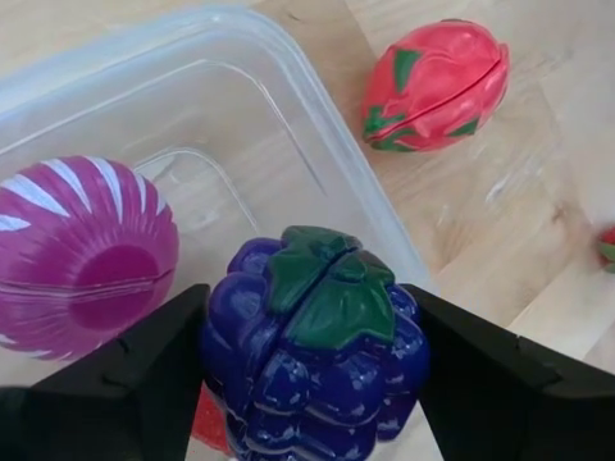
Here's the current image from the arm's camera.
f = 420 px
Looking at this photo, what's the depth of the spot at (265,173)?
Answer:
In camera coordinates, the spot at (265,173) has a depth of 0.164 meters.
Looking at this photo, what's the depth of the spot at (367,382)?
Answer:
In camera coordinates, the spot at (367,382) has a depth of 0.071 meters.
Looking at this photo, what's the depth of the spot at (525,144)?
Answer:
In camera coordinates, the spot at (525,144) has a depth of 0.231 meters.
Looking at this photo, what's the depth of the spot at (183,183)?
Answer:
In camera coordinates, the spot at (183,183) has a depth of 0.150 meters.
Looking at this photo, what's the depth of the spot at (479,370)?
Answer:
In camera coordinates, the spot at (479,370) has a depth of 0.072 meters.
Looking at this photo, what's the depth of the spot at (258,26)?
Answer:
In camera coordinates, the spot at (258,26) has a depth of 0.112 meters.
